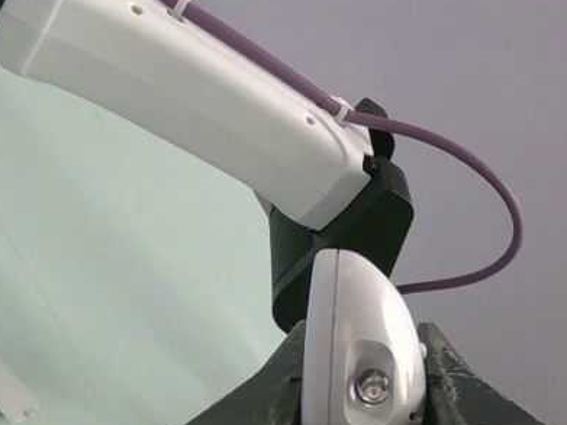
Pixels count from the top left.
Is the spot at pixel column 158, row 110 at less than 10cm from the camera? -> no
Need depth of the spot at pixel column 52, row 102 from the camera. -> roughly 68cm
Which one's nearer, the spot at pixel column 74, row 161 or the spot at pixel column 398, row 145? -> the spot at pixel column 74, row 161
